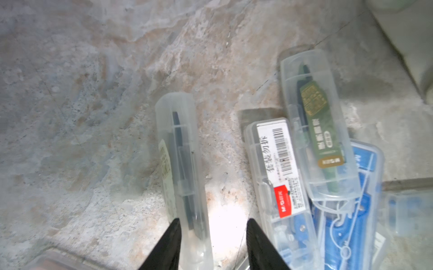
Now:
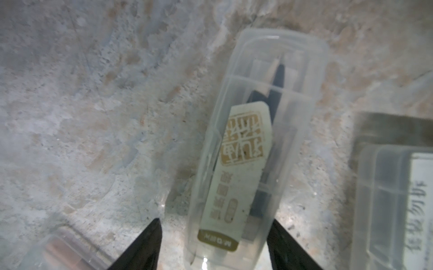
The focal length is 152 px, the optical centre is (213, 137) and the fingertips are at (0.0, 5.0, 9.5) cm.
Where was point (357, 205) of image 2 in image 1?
[251, 161]
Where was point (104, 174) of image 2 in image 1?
[83, 191]
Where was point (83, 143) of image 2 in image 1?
[63, 172]
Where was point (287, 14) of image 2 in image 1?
[187, 68]
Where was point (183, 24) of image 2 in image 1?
[128, 81]
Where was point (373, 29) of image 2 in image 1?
[230, 70]
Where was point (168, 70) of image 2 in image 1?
[123, 108]
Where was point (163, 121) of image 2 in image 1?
[125, 141]
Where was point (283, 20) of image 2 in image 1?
[186, 72]
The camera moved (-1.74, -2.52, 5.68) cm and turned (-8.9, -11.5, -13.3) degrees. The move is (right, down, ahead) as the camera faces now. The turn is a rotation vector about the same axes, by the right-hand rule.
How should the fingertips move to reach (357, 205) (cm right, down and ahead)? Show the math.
In image 1: (251, 161)
Lens distortion: small
With the camera's turn undone = (251, 161) rotated by (8.9, 11.5, 13.3) degrees = (280, 150)
Disparity in x = 280 − 357 = -77 px
Pixels from centre = 280 − 213 = 67 px
Depth = (focal length × move right − pixels from centre × move ahead) / disparity = (152 × (-1.74) − 67 × 5.68) / (-77) = (-264.48 − 380.56) / (-77) = -645.04 / (-77) = 8.4 cm
Right of the camera ≈ 8.0 cm
Down from the camera ≈ 3.5 cm
Offset = (right, down, depth) − fingertips = (8.0, 3.5, 8.4) − (0.0, 5.0, 9.5) = (8.0, -1.5, -1.1) cm
Between the fingers? no
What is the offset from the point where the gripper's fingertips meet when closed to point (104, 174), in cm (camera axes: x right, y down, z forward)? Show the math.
In image 1: (83, 191)
Lens distortion: small
With the camera's turn undone = (83, 191) rotated by (8.9, 11.5, 13.3) degrees = (126, 138)
Disparity in y = 138 − 174 = -36 px
Pixels from centre = 138 − 137 = 1 px
Depth = (focal length × move down − pixels from centre × move ahead) / disparity = (152 × (-2.52) − 1 × 5.68) / (-36) = (-383.04 − 5.68) / (-36) = -388.72 / (-36) = 10.8 cm
Right of the camera ≈ -7.8 cm
Down from the camera ≈ 2.4 cm
Offset = (right, down, depth) − fingertips = (-7.8, 2.4, 10.8) − (0.0, 5.0, 9.5) = (-7.8, -2.6, 1.3) cm
Between the fingers? no
